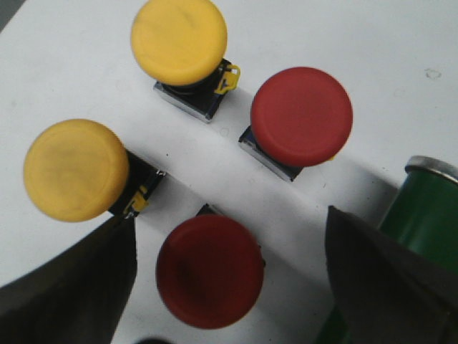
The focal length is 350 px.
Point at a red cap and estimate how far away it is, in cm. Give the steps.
Position in the image: (301, 107)
Edge pixels: (251, 117), (352, 117)
Size in the image = 352 - 251 = 101 px
Physical size ≈ 3.8 cm
Depth = focal length · physical size / size in the image = 350 · 3.8 / 101 = 13.2 cm
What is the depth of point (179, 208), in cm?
20.3
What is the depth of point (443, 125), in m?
0.208
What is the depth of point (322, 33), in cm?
21.7
